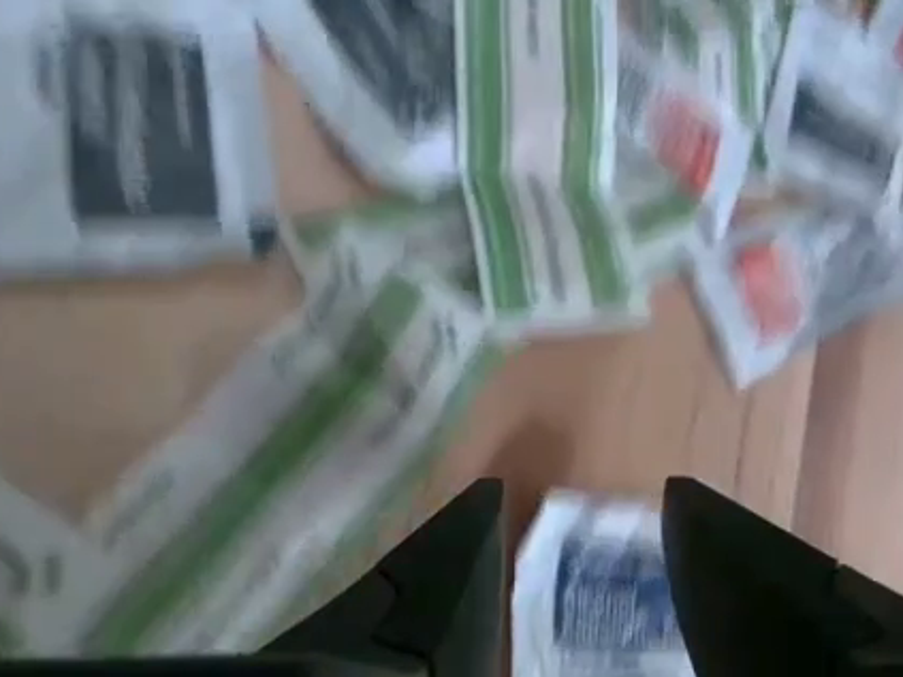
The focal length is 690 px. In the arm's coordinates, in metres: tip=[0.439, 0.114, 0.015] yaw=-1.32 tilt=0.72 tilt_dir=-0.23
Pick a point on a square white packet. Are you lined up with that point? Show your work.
Square white packet: at (590, 620)
Going straight down, the gripper lands at: (533, 513)
Offset right in the image ≈ 0.013 m
Offset up in the image ≈ -0.019 m
Image right, in the arm's axes = (cos(yaw), sin(yaw)) = (cos(-1.32), sin(-1.32)) = (0.248, -0.969)
Image up, in the arm's axes = (-sin(yaw), cos(yaw)) = (0.969, 0.248)
Move = offset right * image right + offset up * image up = 0.013 * (0.248, -0.969) + (-0.019) * (0.969, 0.248) = (-0.015, -0.017) m
New position = tip + move = (0.439, 0.114) + (-0.015, -0.017) = (0.424, 0.097) m
Length of the move = sqrt((-0.015)^2 + (-0.017)^2) = 0.023 m
Lined up (within 0.02 m)? 0.023 >= 0.02, so no
